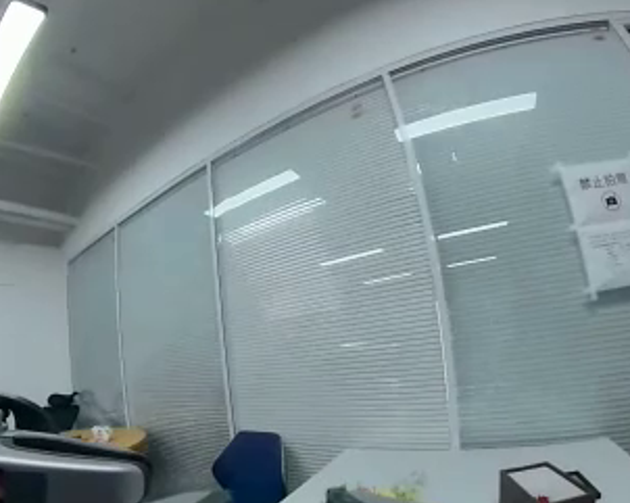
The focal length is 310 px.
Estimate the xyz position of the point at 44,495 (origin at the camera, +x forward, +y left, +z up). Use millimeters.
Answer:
(85, 127, -107)

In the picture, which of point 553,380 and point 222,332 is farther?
point 222,332

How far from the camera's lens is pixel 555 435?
85.8cm

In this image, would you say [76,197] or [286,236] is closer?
[286,236]

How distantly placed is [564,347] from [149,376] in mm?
2234

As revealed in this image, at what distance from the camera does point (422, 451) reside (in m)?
1.004

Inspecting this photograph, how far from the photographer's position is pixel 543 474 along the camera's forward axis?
51.1cm

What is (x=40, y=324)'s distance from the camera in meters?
2.412

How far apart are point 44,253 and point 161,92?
6.711ft

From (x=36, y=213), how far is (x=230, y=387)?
263.3 cm

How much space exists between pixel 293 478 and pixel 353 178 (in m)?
1.416

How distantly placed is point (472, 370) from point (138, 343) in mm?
2031

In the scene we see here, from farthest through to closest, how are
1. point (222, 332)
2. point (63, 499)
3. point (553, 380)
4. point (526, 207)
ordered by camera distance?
point (222, 332) → point (526, 207) → point (553, 380) → point (63, 499)

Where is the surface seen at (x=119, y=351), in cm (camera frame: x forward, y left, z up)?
(203.3, 147.9, -69.9)

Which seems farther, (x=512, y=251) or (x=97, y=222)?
(x=97, y=222)

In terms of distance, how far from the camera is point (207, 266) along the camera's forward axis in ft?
5.718

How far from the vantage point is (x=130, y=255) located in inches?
85.52

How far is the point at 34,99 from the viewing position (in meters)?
2.243

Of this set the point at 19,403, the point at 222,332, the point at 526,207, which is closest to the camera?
the point at 19,403

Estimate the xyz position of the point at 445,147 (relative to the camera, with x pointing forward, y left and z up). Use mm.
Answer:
(1301, -528, 438)

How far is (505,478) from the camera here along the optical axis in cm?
54.3

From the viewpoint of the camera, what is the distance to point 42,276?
2.599 meters

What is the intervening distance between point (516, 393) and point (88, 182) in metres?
3.711
